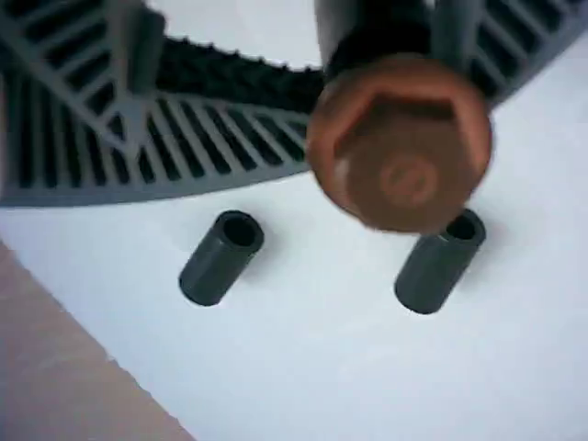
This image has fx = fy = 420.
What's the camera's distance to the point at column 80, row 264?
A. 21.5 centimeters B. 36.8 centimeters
A
